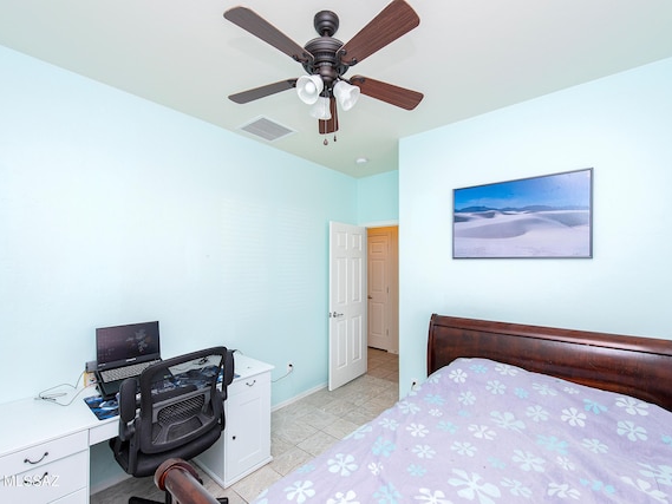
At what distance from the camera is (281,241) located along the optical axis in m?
3.26

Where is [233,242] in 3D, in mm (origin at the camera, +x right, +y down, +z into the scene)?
(-943, -87, 2820)

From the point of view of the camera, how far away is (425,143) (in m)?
2.83

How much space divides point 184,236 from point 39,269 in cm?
89

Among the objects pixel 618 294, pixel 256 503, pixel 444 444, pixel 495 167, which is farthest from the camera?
pixel 495 167

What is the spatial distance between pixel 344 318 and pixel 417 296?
1296mm

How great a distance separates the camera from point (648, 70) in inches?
74.6

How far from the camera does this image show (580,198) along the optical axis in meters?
2.08

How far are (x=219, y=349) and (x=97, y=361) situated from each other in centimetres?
87

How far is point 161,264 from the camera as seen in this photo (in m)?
2.36

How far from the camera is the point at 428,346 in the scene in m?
2.48

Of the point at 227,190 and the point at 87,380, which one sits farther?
the point at 227,190

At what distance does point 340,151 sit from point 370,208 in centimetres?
110

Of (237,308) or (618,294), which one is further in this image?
(237,308)

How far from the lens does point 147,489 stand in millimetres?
2051

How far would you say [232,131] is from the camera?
281 cm

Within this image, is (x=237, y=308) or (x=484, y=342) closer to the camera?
(x=484, y=342)

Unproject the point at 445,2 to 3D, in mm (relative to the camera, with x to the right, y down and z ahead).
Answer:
(497, -1128, 1398)

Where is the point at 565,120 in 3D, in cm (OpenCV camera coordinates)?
(160, -92, 216)

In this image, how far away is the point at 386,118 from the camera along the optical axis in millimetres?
2524

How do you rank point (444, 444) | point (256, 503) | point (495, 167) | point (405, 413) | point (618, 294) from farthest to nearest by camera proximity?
point (495, 167)
point (618, 294)
point (405, 413)
point (444, 444)
point (256, 503)

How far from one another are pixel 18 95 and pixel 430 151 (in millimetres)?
2886

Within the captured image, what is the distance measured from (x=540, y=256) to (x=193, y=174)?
109 inches
